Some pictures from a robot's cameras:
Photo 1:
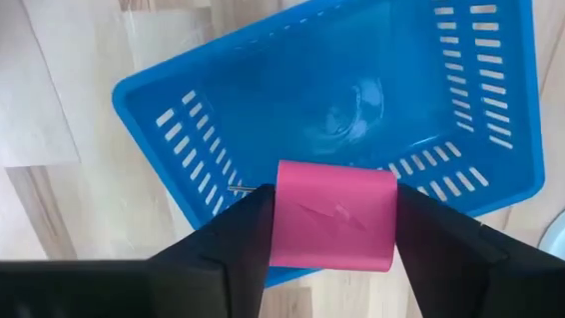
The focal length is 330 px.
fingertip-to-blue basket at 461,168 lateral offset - 7 centimetres to the right
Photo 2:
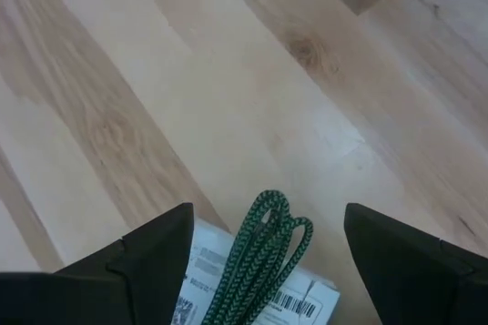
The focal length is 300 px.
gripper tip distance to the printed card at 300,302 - 5 centimetres
